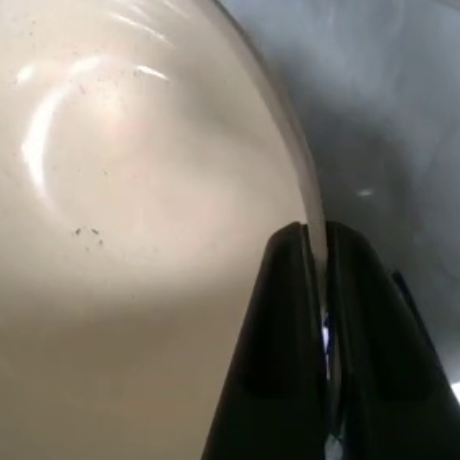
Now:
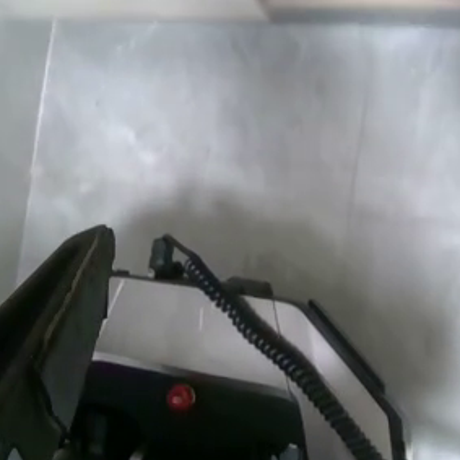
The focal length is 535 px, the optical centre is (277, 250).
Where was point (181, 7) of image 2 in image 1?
out of view
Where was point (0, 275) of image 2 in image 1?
out of view
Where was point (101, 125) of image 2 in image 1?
hidden
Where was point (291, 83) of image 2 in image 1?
[364, 62]
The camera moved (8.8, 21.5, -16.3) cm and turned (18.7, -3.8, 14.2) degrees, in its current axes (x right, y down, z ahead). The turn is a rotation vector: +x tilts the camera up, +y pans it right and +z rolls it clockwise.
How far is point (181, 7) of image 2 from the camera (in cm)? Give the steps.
Match in image 1: out of view, so can't triangulate
Depth ≈ 69.6 cm
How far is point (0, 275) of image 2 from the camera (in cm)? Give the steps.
Match in image 1: out of view, so can't triangulate
Depth ≈ 88.8 cm
